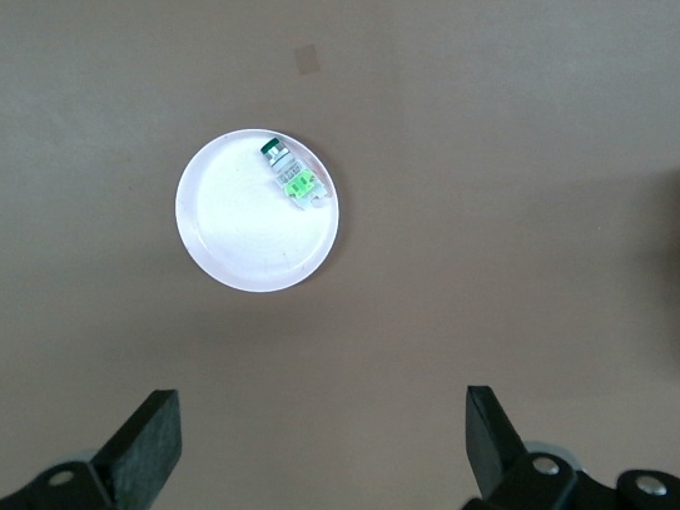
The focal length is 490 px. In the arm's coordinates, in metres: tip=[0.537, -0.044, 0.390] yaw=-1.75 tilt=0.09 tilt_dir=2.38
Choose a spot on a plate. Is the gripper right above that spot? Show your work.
Plate: pixel (254, 241)
Spot straight below the gripper: (364, 212)
Gap right in the image ≈ -0.128 m
Gap up in the image ≈ -0.030 m
Image right, in the arm's axes = (cos(yaw), sin(yaw)) = (cos(-1.75), sin(-1.75)) = (-0.178, -0.984)
Image up, in the arm's axes = (-sin(yaw), cos(yaw)) = (0.984, -0.178)
Move = gap right × image right + gap up × image up = -0.128 × (-0.178, -0.984) + (-0.030) × (0.984, -0.178) = (-0.007, 0.131) m
Goal = tip + move = (0.537, -0.044) + (-0.007, 0.131) = (0.530, 0.087) m
Length of the move = √((-0.007)² + 0.131²) = 0.131 m
Lined up (within 0.02 m)? 0.131 ≥ 0.02, so no
